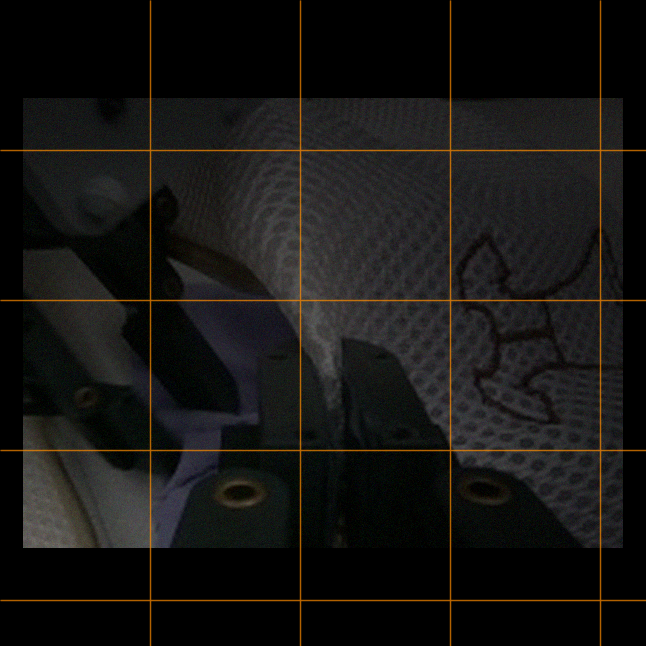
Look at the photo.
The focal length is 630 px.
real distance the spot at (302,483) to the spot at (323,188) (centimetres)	7.6
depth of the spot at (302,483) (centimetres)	7.7
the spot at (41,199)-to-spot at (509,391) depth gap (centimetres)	8.5
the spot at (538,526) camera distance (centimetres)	6.5
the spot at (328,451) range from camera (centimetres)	7.7
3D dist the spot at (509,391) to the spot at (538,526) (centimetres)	10.3
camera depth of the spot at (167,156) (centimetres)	9.4
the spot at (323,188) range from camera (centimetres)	13.5
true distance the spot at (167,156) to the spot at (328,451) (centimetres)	5.0
